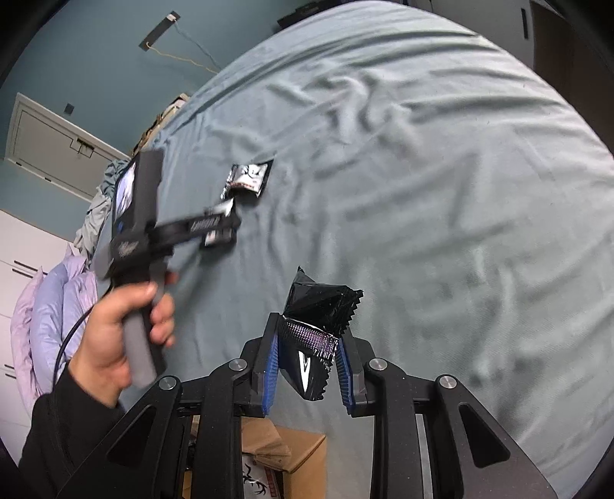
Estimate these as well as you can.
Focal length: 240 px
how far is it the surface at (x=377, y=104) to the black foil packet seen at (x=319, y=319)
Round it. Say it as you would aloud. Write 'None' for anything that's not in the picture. twenty-seven centimetres
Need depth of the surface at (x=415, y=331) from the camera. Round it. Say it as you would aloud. seventeen centimetres
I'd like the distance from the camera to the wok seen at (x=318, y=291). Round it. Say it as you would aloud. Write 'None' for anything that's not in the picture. None
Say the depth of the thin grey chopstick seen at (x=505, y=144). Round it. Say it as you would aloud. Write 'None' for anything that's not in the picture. None
